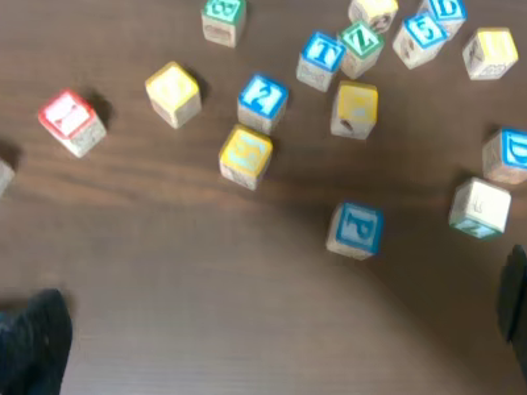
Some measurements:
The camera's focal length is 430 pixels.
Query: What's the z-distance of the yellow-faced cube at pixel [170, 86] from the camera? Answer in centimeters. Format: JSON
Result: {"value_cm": 32.7}
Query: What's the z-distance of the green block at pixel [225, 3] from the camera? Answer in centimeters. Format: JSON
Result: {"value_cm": 36.0}
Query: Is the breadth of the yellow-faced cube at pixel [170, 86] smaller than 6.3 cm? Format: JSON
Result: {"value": true}
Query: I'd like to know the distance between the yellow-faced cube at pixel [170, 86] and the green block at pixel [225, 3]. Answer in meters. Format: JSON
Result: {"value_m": 0.092}
